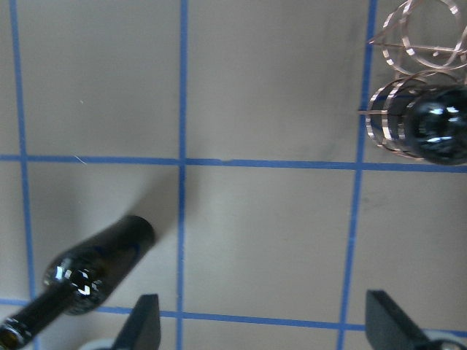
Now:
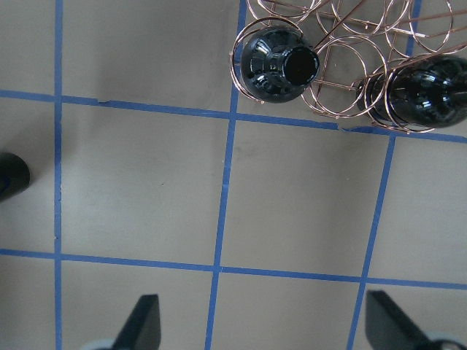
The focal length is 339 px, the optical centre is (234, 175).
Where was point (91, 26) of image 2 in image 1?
[213, 89]
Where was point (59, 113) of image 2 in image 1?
[183, 175]
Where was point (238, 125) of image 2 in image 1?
[366, 175]
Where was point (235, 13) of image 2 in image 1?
[359, 62]
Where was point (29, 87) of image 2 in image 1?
[154, 151]
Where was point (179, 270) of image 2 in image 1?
[304, 328]
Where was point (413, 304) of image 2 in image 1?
out of view
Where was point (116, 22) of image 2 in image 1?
[238, 82]
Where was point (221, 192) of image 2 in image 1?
[347, 246]
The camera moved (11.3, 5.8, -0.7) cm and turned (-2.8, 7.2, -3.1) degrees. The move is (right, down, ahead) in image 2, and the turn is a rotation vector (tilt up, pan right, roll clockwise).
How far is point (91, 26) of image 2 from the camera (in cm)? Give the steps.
Same point in image 1: (213, 89)
Lens distortion: small
Without the rotation = (213, 89) rotated by (2.8, -7.2, 3.1) degrees = (174, 67)
Disparity in x = 174 - 91 = 83 px
Pixels from centre = 174 - 234 = -60 px
Depth = (focal length · move right - pixels from centre · move ahead) / disparity = (339 · 11.3 - (-60) · (-0.7)) / 83 = (3830.7 - 42) / 83 = 3788.7 / 83 = 45.6 cm
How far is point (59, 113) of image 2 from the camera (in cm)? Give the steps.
Same point in image 1: (183, 175)
Lens distortion: small
Without the rotation = (183, 175) rotated by (2.8, -7.2, 3.1) degrees = (139, 154)
Disparity in x = 139 - 59 = 80 px
Pixels from centre = 139 - 234 = -95 px
Depth = (focal length · move right - pixels from centre · move ahead) / disparity = (339 · 11.3 - (-95) · (-0.7)) / 80 = (3830.7 - 66.5) / 80 = 3764.2 / 80 = 47.1 cm
